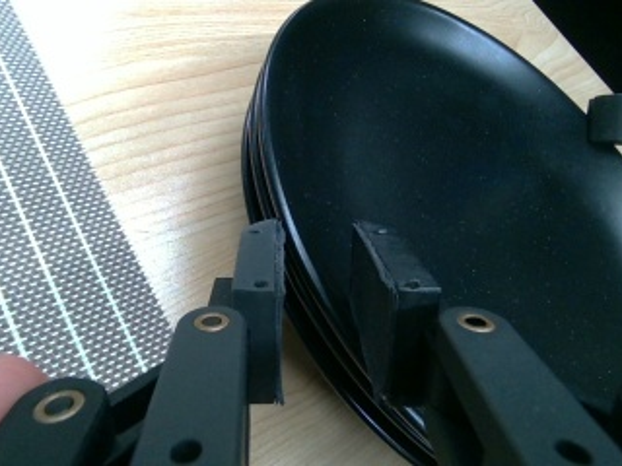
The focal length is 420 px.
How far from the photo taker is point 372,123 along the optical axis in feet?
0.630

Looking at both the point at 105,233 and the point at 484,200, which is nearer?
the point at 105,233

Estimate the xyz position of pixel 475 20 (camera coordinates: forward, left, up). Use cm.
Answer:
(35.4, -13.4, 17.4)

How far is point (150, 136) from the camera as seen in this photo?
154mm

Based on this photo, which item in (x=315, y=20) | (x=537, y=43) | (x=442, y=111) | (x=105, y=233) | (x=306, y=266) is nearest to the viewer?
(x=306, y=266)

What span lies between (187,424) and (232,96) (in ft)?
0.522

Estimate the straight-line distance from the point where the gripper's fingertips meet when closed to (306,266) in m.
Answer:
0.016

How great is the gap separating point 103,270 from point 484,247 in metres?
0.163

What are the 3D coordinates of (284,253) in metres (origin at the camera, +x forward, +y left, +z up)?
(0.100, 0.006, -0.005)

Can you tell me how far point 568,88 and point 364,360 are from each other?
0.391m

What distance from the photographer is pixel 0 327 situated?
10.5cm

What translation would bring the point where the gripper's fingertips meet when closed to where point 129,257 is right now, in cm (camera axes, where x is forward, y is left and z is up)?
(1.6, 5.9, 0.0)

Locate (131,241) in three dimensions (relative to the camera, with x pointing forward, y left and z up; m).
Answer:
(0.133, 0.058, -0.003)

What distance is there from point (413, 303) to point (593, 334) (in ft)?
0.541

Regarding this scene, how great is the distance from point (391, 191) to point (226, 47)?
0.103m

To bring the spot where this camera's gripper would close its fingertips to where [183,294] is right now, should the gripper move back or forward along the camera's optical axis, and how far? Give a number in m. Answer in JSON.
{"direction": "forward", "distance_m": 0.019}

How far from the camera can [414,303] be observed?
7.5 cm

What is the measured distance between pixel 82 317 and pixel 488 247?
0.172m

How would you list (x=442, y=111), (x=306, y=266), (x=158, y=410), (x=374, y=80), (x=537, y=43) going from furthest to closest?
1. (x=537, y=43)
2. (x=442, y=111)
3. (x=374, y=80)
4. (x=306, y=266)
5. (x=158, y=410)

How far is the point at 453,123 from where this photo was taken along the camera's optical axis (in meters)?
0.221

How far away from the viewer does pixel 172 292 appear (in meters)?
0.132

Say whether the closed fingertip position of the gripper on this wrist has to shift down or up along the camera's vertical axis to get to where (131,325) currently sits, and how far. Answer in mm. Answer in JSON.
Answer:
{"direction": "down", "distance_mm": 20}

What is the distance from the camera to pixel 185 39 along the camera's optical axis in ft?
0.610

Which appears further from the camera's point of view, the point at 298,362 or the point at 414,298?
the point at 298,362

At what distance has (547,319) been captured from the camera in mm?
195

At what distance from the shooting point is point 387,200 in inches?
7.16

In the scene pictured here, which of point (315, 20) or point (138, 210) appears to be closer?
point (138, 210)
